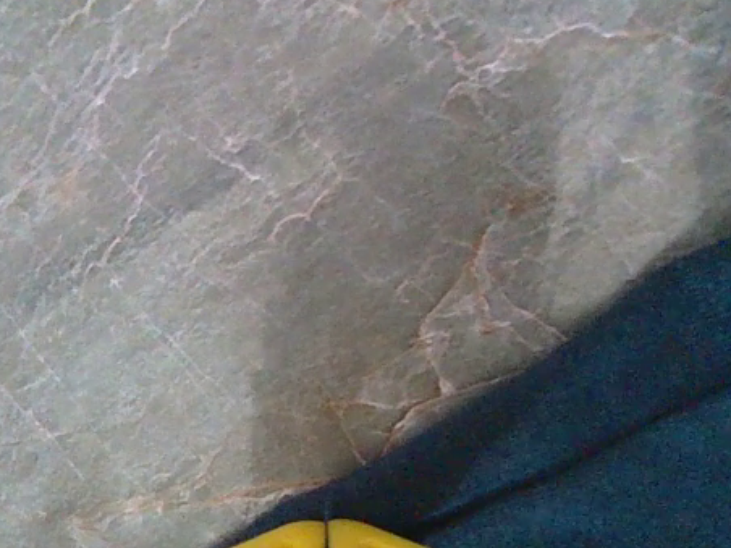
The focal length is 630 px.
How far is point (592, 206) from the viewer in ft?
0.264

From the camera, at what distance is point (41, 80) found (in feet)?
0.278

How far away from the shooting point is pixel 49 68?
0.084m

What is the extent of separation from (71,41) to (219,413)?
5.5 centimetres

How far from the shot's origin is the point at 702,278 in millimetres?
79

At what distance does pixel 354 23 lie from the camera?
0.261ft

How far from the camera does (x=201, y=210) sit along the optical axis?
86mm

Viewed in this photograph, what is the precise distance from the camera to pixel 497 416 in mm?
86

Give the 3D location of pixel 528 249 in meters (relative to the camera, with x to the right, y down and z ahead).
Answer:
(0.021, -0.003, 0.082)

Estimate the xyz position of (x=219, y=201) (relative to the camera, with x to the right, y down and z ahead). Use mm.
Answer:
(-20, -10, 85)

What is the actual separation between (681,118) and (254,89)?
0.171 feet

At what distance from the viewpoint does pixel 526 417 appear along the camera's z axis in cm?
8.5

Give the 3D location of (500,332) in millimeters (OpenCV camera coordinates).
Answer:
(18, 8, 84)

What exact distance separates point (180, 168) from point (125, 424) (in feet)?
0.129

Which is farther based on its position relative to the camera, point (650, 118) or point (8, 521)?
point (8, 521)

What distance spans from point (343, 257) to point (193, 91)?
0.029 m

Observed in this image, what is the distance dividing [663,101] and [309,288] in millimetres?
49

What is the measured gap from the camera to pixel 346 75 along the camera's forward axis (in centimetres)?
8.1
